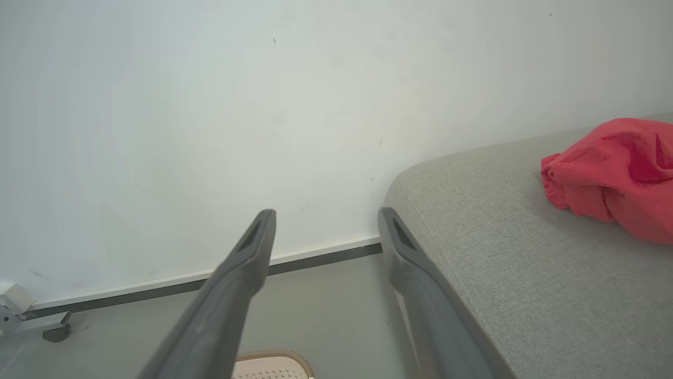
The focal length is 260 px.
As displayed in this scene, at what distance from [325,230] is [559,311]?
524mm

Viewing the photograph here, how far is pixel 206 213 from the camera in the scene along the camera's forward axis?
2.083ft

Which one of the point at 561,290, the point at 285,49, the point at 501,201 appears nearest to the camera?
the point at 561,290

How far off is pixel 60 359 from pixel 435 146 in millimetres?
1100

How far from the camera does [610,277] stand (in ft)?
0.701

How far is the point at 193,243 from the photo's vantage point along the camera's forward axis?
0.675 m

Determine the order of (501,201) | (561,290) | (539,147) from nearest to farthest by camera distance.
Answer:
(561,290), (501,201), (539,147)

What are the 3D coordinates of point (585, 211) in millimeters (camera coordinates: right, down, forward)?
(253, 23, 252)

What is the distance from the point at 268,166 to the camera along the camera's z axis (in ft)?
1.938

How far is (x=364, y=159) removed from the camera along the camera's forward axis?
23.64 inches

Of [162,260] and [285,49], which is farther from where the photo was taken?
[162,260]

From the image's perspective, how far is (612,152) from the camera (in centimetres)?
21.6

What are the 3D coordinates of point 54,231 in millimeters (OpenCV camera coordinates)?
(-717, 107, 623)

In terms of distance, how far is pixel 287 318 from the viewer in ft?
2.040

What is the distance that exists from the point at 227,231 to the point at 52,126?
0.424 metres

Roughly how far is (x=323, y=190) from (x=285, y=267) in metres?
0.267

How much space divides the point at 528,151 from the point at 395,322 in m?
0.420

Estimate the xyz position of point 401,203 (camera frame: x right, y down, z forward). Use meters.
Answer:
(0.112, 0.025, 0.441)

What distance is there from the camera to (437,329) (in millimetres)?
61

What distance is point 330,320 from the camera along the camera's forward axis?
594 millimetres

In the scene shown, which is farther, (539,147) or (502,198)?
(539,147)

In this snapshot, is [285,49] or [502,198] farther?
[285,49]

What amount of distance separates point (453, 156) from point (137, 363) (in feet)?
2.718
